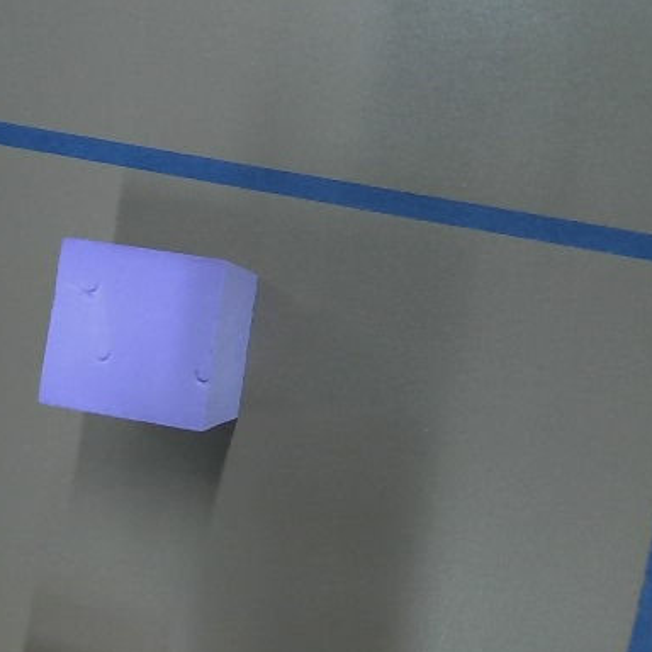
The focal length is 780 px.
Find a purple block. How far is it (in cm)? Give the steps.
Pixel: (148, 328)
Edges: (51, 321), (244, 350)
Size in the image = √((244 − 51)² + (350 − 321)²) = 195 px
Actual size ≈ 7.6 cm
Distance = focal length × actual size / size in the image = 780 × 7.6 / 195 = 30.4 cm
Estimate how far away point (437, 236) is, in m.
0.32
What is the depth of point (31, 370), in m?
0.35
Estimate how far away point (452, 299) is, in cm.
32.1
